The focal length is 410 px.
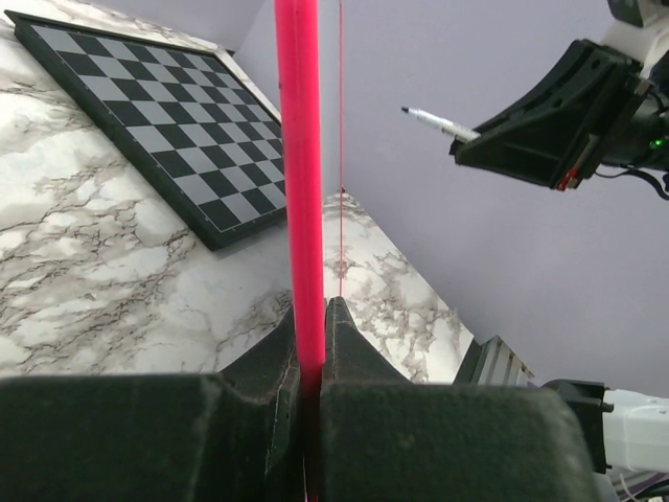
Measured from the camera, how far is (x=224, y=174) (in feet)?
1.500

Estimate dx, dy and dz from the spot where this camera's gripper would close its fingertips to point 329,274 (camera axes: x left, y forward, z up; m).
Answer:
(0.003, 0.359, -0.004)

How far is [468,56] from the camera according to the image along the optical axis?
0.635 meters

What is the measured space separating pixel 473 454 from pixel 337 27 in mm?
803

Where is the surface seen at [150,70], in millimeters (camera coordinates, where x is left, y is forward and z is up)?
(229, 496, 227)

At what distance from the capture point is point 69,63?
40.5cm

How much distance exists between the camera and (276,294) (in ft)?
1.374

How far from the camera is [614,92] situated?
0.933 ft

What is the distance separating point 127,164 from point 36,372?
0.226 meters

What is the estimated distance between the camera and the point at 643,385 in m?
0.626

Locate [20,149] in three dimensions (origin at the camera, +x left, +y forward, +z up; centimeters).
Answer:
(25.6, 32.7, 8.6)

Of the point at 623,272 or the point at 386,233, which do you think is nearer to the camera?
the point at 623,272

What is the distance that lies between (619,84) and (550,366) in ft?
1.736

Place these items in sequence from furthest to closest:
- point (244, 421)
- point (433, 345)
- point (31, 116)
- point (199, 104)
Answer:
point (433, 345)
point (199, 104)
point (31, 116)
point (244, 421)

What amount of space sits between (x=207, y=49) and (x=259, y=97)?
0.400 ft

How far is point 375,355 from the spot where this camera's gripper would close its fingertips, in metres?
0.059

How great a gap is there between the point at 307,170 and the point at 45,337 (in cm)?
26.1

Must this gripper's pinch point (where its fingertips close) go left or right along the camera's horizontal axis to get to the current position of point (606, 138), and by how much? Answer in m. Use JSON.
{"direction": "right", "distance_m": 0.203}

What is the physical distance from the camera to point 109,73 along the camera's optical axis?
43.7 cm

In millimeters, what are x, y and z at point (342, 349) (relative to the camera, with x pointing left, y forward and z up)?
(-1, 95, -22)

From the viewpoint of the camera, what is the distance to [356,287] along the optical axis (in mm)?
532

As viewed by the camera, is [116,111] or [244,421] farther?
[116,111]

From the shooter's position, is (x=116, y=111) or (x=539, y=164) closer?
(x=539, y=164)

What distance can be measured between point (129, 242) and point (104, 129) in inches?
5.52

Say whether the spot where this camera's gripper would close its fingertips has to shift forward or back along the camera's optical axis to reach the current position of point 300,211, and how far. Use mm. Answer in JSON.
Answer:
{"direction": "back", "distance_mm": 77}

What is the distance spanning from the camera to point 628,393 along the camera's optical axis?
38.0cm

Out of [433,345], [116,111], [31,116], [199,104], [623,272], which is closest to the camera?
[31,116]
